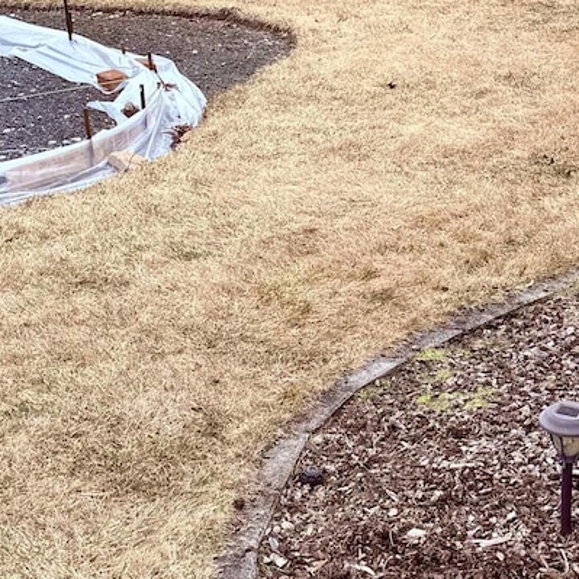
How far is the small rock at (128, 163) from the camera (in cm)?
530.9
